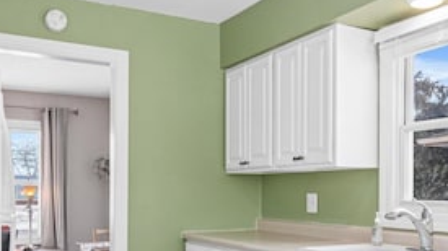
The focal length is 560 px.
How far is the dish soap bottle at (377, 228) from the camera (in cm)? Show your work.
Opposite edges: (379, 212), (376, 245)
Physical size ≈ 18.1 cm
Apparent size = √((379 − 376)² + (245 − 212)²) = 33 px
Depth = focal length × physical size ÷ apparent size = 560 × 18.1 ÷ 33 = 307.2 cm
